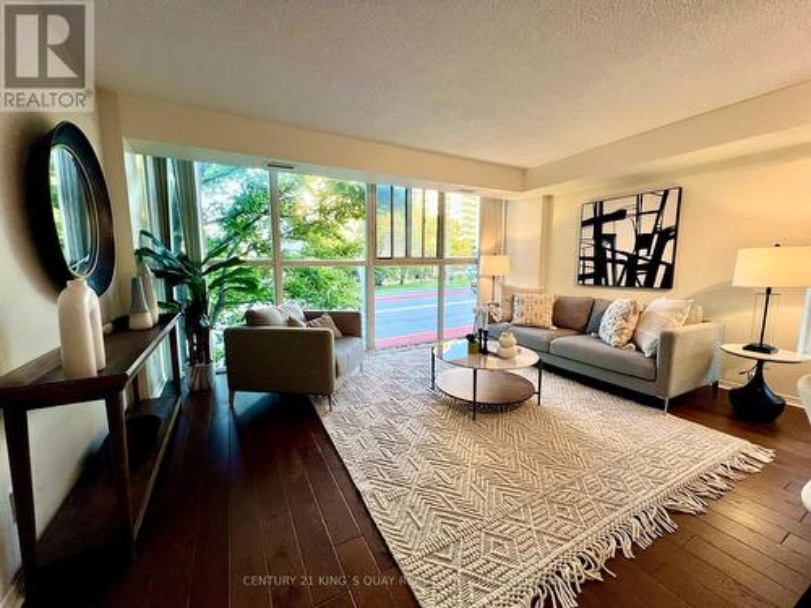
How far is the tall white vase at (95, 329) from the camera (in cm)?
140.0
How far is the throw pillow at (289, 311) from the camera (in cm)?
330.1
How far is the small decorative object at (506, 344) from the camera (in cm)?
290.4
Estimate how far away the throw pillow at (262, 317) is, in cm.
286.7
